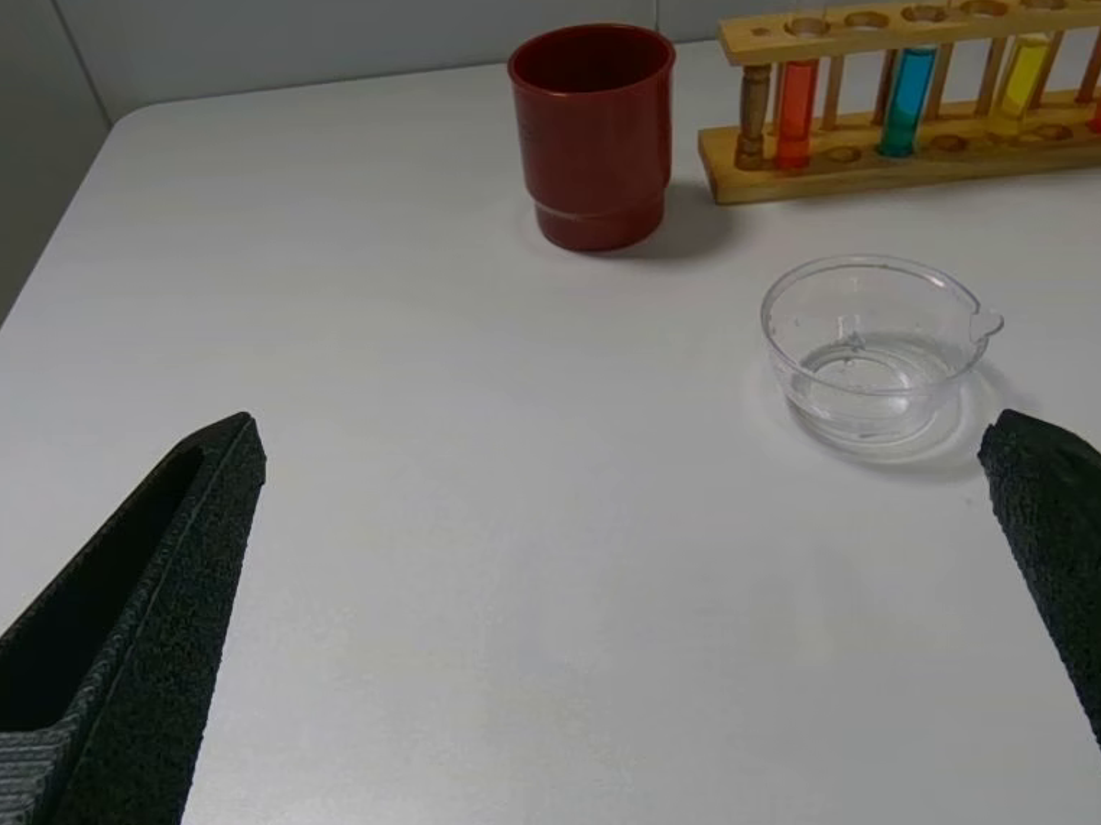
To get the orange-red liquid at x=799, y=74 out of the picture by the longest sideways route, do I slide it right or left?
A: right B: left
B
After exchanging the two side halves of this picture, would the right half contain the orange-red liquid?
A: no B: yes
A
